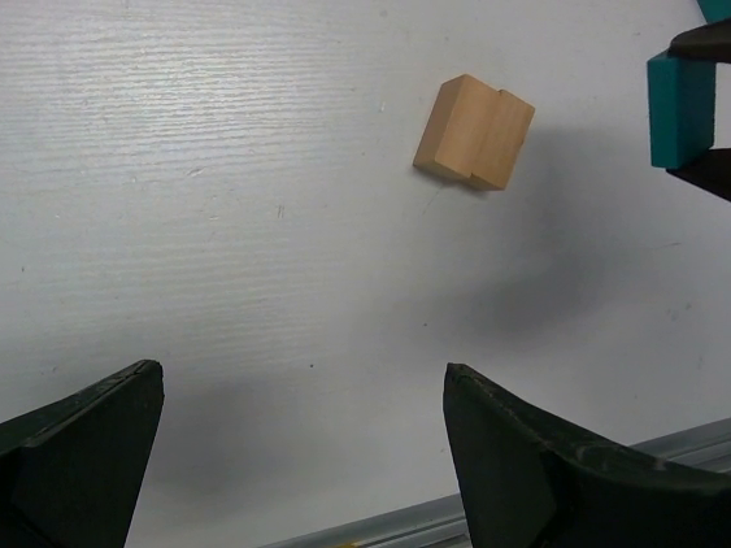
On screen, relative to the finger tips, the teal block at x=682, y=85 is higher.
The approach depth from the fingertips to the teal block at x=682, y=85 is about 132mm.
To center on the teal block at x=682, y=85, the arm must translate right.
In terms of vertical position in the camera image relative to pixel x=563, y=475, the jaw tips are further up.
